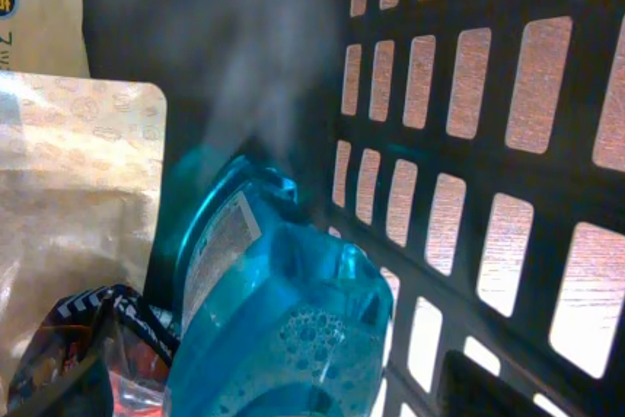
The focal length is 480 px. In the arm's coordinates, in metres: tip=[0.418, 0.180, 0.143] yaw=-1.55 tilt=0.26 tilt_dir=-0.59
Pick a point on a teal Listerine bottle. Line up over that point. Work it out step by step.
Teal Listerine bottle: pixel (281, 301)
Where the gripper would land: (272, 376)
Offset right in the image ≈ 0.002 m
Offset up in the image ≈ 0.015 m
Image right, in the arm's axes = (cos(yaw), sin(yaw)) = (cos(-1.55), sin(-1.55)) = (0.021, -1.000)
Image up, in the arm's axes = (-sin(yaw), cos(yaw)) = (1.000, 0.021)
Move = offset right × image right + offset up × image up = 0.002 × (0.021, -1.000) + 0.015 × (1.000, 0.021) = (0.015, -0.002) m
New position = tip + move = (0.418, 0.180) + (0.015, -0.002) = (0.433, 0.178) m
Length of the move = √(0.015² + (-0.002)²) = 0.015 m
Lined up before moving (within 0.02 m)? 0.015 < 0.02, so yes
